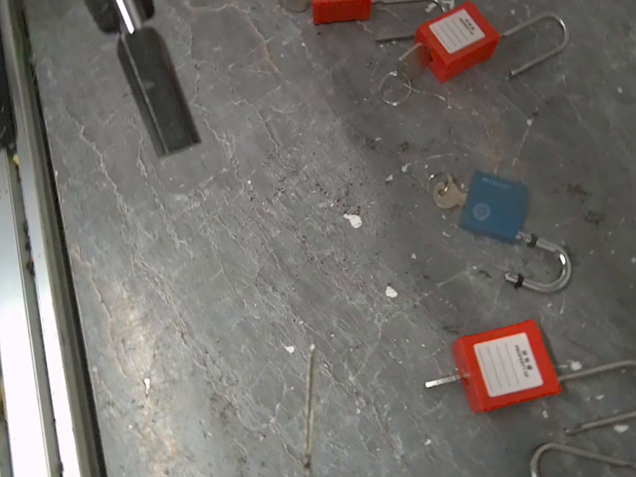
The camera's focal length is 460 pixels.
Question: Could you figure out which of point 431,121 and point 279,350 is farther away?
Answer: Point 431,121.

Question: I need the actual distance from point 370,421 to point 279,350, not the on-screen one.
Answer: 6.7cm.

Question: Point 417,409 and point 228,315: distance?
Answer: 12.7cm.

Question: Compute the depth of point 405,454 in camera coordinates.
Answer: 25.8cm.

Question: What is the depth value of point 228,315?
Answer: 29.1cm.

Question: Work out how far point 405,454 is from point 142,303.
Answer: 18.5cm.

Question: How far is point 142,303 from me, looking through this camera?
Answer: 29.6cm.

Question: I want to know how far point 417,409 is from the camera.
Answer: 26.6cm.

